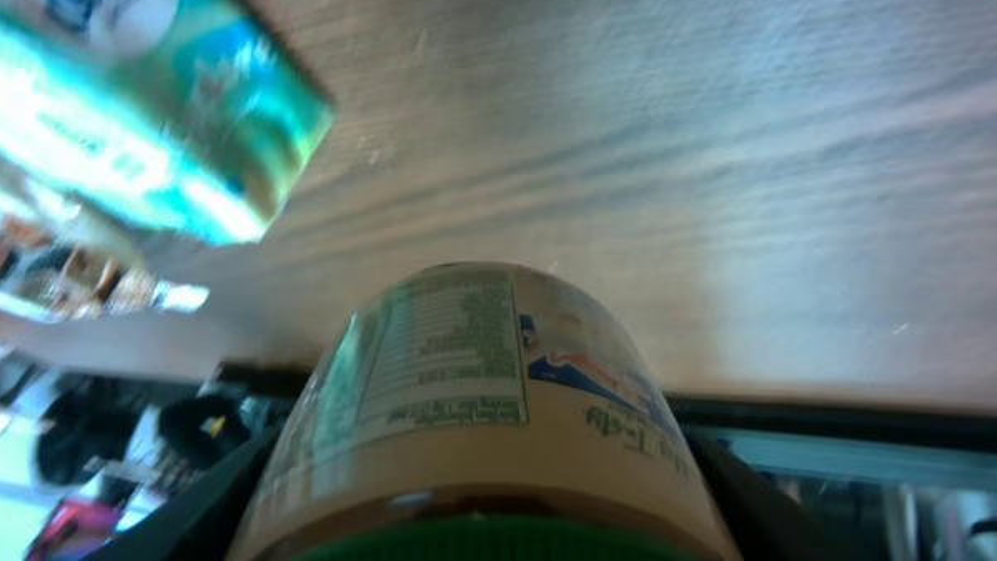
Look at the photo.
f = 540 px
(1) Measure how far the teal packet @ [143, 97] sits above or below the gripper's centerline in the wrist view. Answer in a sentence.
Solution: From the hand camera's perspective, the teal packet @ [143, 97] is offset from the gripper centerline by 0.054 m up.
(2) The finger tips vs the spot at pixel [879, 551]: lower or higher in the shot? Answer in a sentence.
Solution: The finger tips are higher in the shot.
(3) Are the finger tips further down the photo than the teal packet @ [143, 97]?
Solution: Yes.
